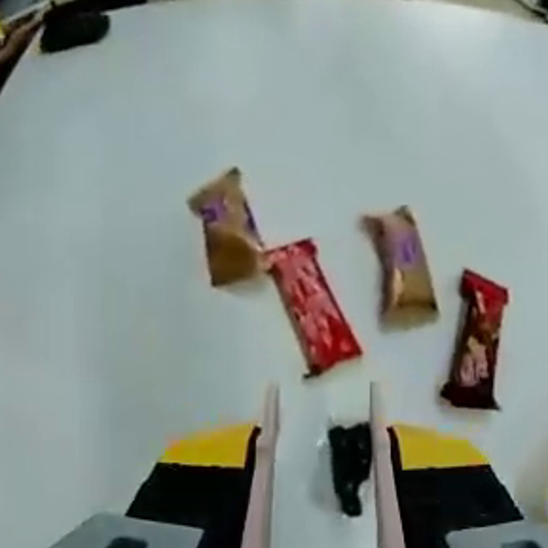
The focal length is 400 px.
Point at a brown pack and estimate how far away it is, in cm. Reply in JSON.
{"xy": [230, 232], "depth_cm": 23.0}
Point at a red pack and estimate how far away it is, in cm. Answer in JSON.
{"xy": [323, 330], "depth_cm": 21.7}
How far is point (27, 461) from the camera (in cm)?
15.6
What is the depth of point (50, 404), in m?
0.179
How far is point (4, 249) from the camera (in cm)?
22.8
